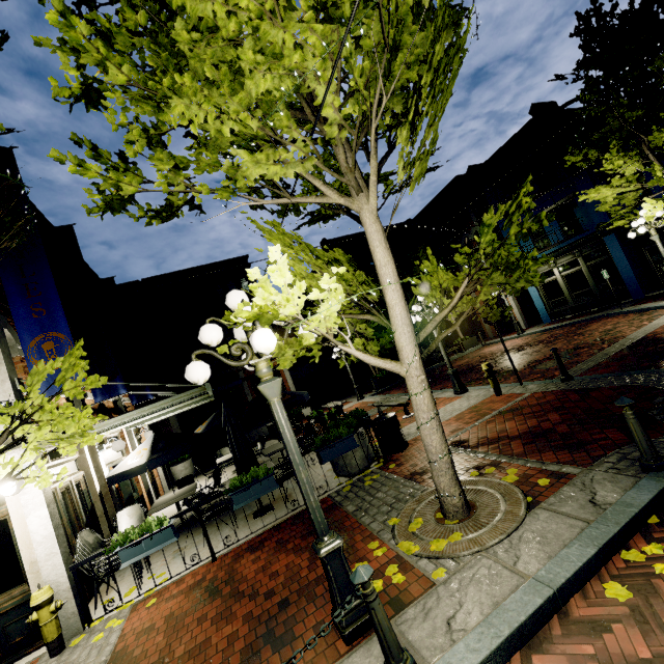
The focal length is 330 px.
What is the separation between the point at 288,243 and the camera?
478cm

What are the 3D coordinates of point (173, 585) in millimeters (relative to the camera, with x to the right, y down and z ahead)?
(-2759, 4423, 5789)

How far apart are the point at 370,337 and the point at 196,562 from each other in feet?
53.1

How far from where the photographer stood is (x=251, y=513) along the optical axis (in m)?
7.80

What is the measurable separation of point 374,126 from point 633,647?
487 centimetres

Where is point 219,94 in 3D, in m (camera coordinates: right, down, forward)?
(-1.09, -2.29, 3.21)

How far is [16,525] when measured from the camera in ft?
18.1

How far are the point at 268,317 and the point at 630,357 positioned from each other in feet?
32.9

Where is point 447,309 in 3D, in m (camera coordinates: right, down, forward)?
(1.55, -0.30, 4.44)

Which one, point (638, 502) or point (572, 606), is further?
point (638, 502)

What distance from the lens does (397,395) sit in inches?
630

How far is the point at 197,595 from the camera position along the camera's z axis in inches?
204

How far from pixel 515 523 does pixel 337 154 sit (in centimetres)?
499

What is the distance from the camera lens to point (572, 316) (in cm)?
1966

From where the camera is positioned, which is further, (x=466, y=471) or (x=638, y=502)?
(x=466, y=471)

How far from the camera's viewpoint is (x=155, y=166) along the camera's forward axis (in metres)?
3.56

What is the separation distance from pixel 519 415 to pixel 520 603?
16.8 feet

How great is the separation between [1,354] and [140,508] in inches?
173

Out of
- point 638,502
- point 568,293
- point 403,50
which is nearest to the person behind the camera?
point 403,50

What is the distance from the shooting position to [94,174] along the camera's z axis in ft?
11.2

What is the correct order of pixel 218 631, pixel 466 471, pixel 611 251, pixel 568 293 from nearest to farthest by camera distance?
pixel 218 631 → pixel 466 471 → pixel 611 251 → pixel 568 293

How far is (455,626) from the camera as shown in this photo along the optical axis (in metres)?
2.92

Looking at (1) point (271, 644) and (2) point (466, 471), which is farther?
(2) point (466, 471)
